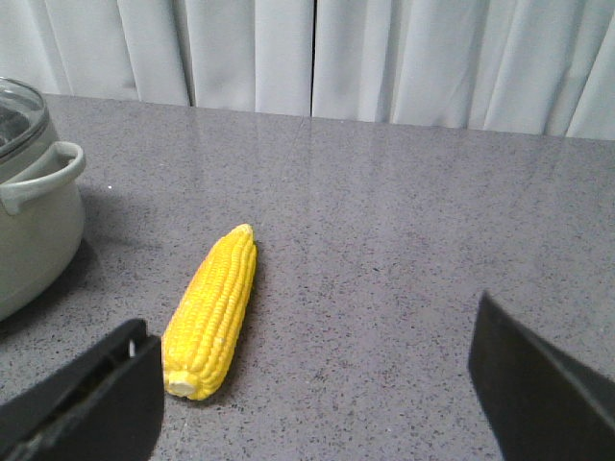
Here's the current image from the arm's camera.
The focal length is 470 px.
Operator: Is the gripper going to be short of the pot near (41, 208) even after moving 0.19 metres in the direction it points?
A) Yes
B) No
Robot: A)
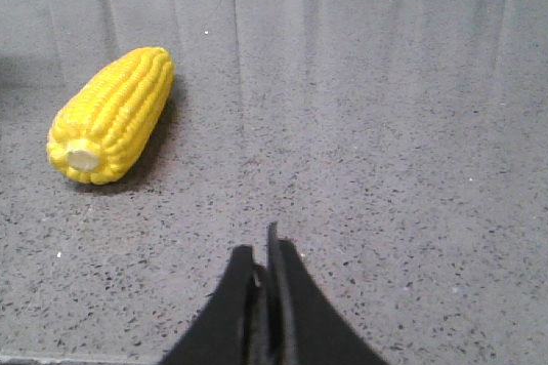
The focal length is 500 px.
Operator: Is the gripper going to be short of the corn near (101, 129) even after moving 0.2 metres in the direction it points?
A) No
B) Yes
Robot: A)
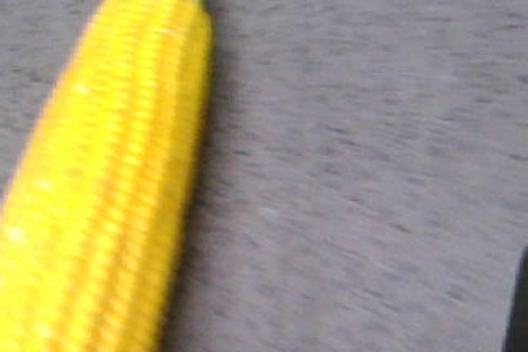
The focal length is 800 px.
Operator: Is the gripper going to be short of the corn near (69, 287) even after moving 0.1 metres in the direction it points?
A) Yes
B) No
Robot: B)
